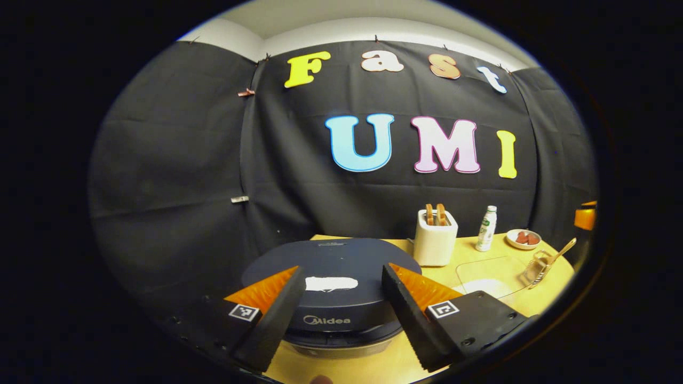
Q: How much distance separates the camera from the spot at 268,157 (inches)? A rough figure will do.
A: About 34 in.
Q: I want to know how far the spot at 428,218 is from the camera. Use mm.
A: About 491 mm.
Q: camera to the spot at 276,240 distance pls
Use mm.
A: About 917 mm.
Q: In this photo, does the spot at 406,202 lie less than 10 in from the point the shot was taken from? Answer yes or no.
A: No.
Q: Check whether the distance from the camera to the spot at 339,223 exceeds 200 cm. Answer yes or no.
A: No.
